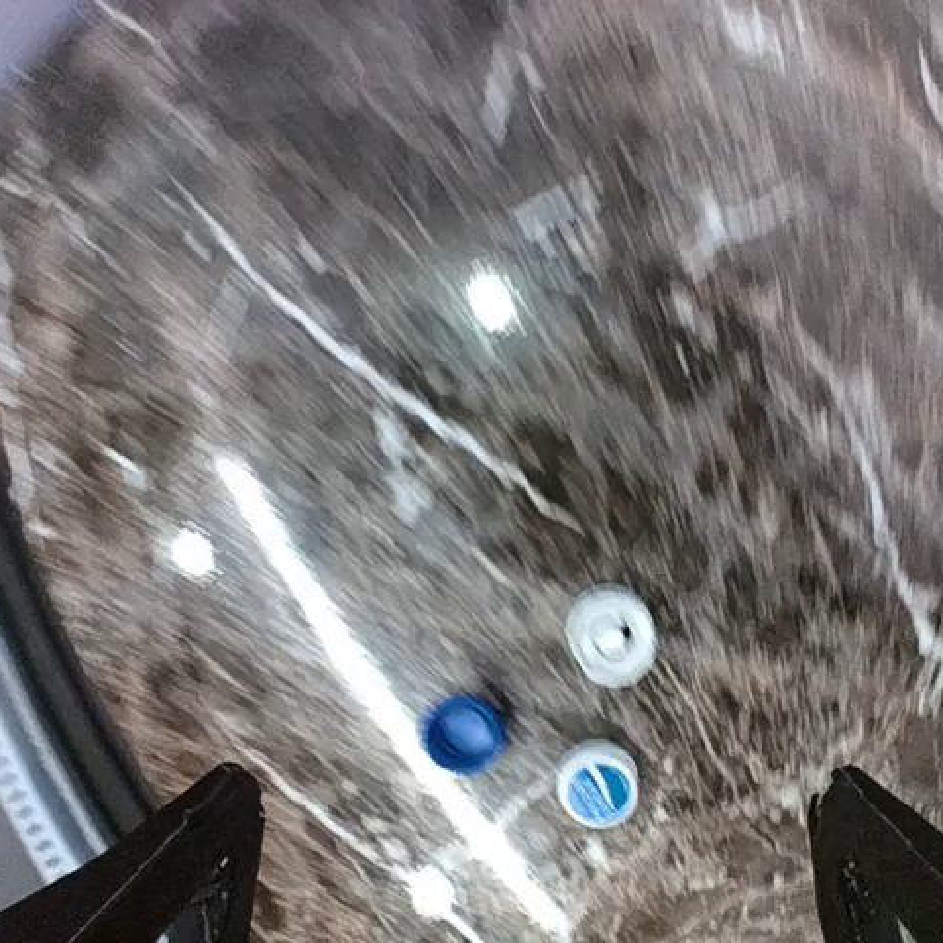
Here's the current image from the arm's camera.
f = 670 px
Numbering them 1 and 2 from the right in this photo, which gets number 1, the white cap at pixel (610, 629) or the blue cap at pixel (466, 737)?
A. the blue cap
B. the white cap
B.
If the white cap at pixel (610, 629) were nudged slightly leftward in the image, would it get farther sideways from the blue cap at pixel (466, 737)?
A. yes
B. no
B.
